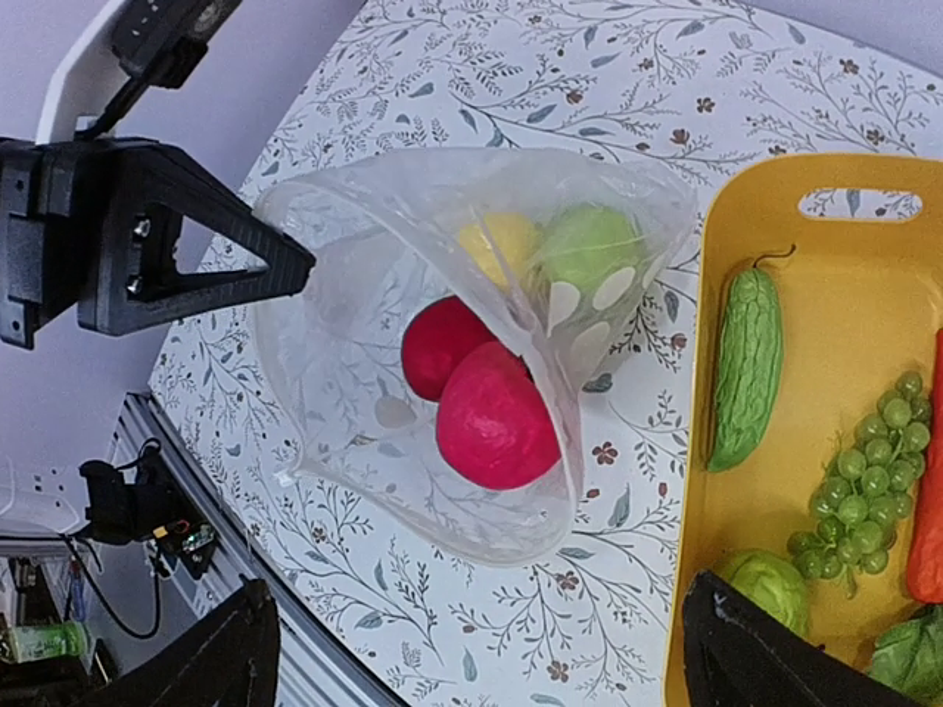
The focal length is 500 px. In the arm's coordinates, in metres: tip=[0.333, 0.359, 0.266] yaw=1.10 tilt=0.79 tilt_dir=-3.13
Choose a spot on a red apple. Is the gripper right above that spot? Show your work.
Red apple: pixel (495, 438)
Spot straight below the gripper: (640, 506)
Error right in the picture ≈ -0.050 m
Error up in the picture ≈ 0.045 m
Picture right, in the arm's axes = (cos(yaw), sin(yaw)) = (cos(1.10), sin(1.10)) = (0.454, 0.891)
Picture up, in the arm's axes = (-sin(yaw), cos(yaw)) = (-0.891, 0.454)
Move = error right · picture right + error up · picture up = -0.050 · (0.454, 0.891) + 0.045 · (-0.891, 0.454) = (-0.063, -0.024) m
Goal = tip + move = (0.333, 0.359) + (-0.063, -0.024) = (0.270, 0.335) m
Length of the move = √((-0.063)² + (-0.024)²) = 0.067 m
Lined up (within 0.02 m)? 0.067 ≥ 0.02, so no
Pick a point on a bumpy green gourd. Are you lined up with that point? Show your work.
Bumpy green gourd: pixel (752, 338)
Spot straight below the gripper: (640, 506)
Error right in the picture ≈ 0.082 m
Error up in the picture ≈ 0.096 m
Picture right, in the arm's axes = (cos(yaw), sin(yaw)) = (cos(1.10), sin(1.10)) = (0.454, 0.891)
Picture up, in the arm's axes = (-sin(yaw), cos(yaw)) = (-0.891, 0.454)
Move = error right · picture right + error up · picture up = 0.082 · (0.454, 0.891) + 0.096 · (-0.891, 0.454) = (-0.048, 0.117) m
Goal = tip + move = (0.333, 0.359) + (-0.048, 0.117) = (0.285, 0.476) m
Length of the move = √((-0.048)² + 0.117²) = 0.126 m
Lined up (within 0.02 m)? 0.126 ≥ 0.02, so no
